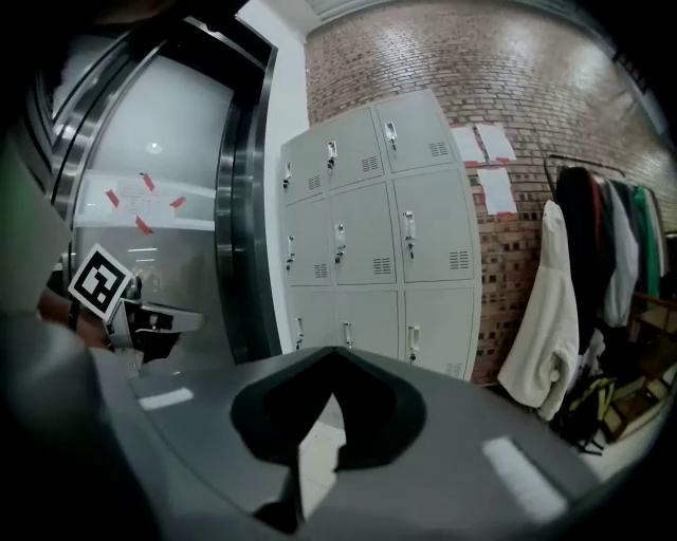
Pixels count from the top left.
From where this photo was taken, how far away is the spot at pixel (414, 321)?
=> The camera is 586 millimetres from the spot at pixel (414, 321).
Compute the norm of the vector from the spot at pixel (280, 150) to the locker bank seen at (376, 231).
=> 794 millimetres
distance camera the locker bank seen at (376, 231)
=> The locker bank seen at (376, 231) sits about 629 millimetres away.
If I drew a straight line from the spot at pixel (402, 174) to the spot at pixel (298, 317), how long would it be?
=> approx 840 millimetres
Give the 3D distance separating the spot at pixel (309, 296) and the spot at pixel (467, 277).
=> About 693 millimetres apart.
Are the camera and the spot at pixel (467, 277) separated by more than 910 millimetres?
=> no
which one closer to camera, the spot at pixel (219, 323) or the spot at pixel (280, 150)?
=> The spot at pixel (219, 323), it seems.
